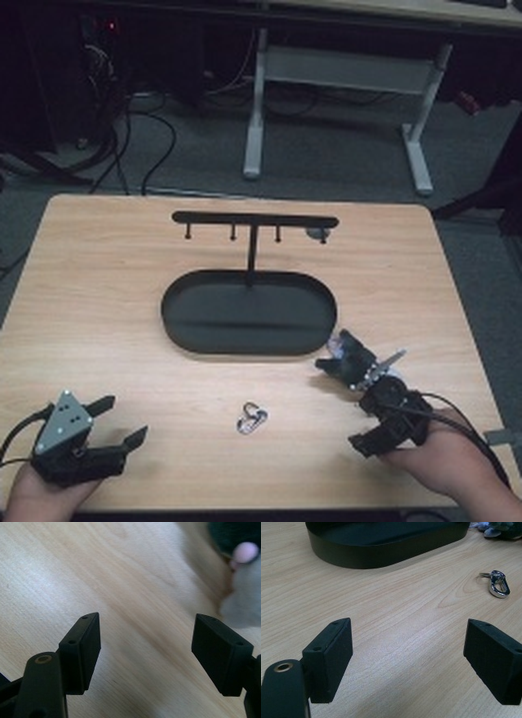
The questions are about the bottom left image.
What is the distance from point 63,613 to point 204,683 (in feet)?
0.373

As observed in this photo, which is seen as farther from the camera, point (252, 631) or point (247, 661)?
point (252, 631)

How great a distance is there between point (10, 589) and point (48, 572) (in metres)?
0.030

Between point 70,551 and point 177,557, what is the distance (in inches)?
2.96

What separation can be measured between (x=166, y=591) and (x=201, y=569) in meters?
0.029

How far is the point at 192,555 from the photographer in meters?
0.123

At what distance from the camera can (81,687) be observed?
72 mm

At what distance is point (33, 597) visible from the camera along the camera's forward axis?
127mm

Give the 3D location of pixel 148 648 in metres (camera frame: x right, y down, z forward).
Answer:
(0.013, 0.020, 0.127)

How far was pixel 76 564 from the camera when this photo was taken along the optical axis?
4.92 inches

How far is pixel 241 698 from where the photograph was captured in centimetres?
12.8

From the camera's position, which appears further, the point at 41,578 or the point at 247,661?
the point at 41,578

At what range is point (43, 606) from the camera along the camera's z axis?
127 millimetres

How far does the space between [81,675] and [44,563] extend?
9.2 cm

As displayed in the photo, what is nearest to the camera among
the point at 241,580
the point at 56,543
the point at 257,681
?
the point at 257,681

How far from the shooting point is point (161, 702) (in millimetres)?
129

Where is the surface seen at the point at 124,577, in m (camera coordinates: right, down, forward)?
(-0.004, -0.030, 0.125)

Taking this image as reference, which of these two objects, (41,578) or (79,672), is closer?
(79,672)

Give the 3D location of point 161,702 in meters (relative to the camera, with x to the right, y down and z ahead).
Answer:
(0.022, 0.060, 0.129)

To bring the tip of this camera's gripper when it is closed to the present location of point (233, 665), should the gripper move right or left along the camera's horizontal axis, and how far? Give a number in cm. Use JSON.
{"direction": "right", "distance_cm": 3.1}

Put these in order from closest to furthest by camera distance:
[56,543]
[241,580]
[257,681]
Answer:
[257,681]
[241,580]
[56,543]

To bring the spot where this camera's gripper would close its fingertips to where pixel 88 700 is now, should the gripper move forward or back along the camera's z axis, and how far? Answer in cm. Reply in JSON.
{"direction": "forward", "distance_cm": 1.8}

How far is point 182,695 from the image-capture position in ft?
0.422

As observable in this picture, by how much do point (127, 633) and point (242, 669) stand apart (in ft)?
0.245

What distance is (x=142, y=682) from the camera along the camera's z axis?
0.422 feet

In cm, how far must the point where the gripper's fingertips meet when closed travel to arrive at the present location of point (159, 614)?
2.0

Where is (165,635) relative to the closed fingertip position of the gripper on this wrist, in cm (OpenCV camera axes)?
(1.6, 0.5, 1.4)
